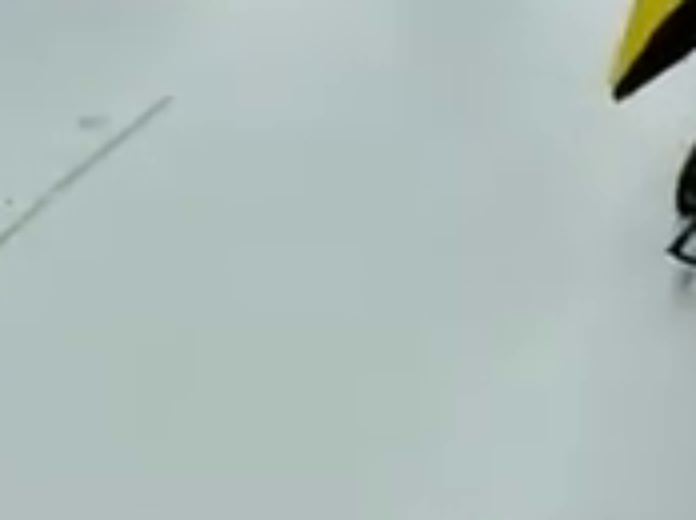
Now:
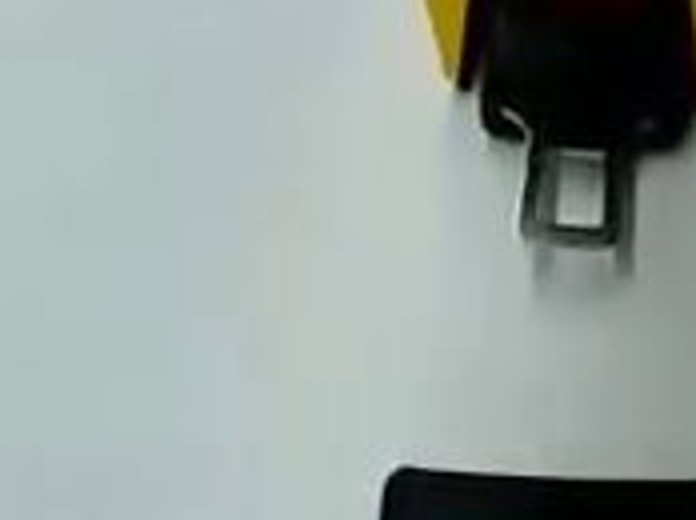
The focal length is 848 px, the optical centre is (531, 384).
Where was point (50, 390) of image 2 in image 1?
[242, 438]
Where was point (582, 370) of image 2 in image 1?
[647, 514]
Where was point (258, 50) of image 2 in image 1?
[460, 220]
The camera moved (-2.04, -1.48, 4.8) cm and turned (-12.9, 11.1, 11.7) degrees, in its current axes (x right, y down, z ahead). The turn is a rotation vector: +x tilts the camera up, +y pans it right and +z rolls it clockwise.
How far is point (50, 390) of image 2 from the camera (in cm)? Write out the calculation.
Match in image 1: (242, 438)
Lens distortion: too large to triangulate
Depth by eye: about 16.4 cm
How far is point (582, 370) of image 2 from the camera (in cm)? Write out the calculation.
Match in image 1: (647, 514)
Lens distortion: small
Corrected for the turn = (647, 514) rotated by (12.9, -11.1, -11.7) degrees = (486, 313)
Disparity in x = 486 - 582 = -96 px
Pixels from centre = 486 - 531 = -45 px
Depth = (focal length * move right - pixels from centre * move ahead) / disparity = (848 * (-2.04) - (-45) * 4.8) / (-96) = (-1729.92 - (-216)) / (-96) = -1513.92 / (-96) = 15.8 cm
